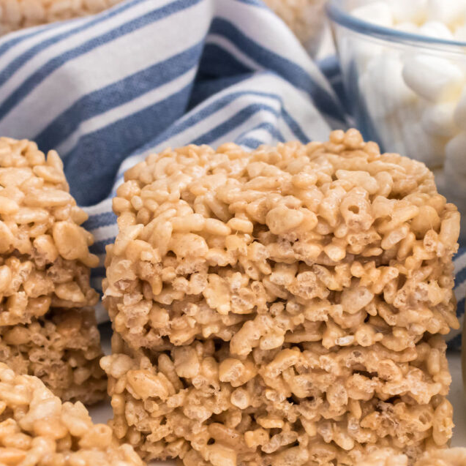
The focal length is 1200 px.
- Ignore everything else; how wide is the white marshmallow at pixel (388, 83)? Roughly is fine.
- 1 cm.
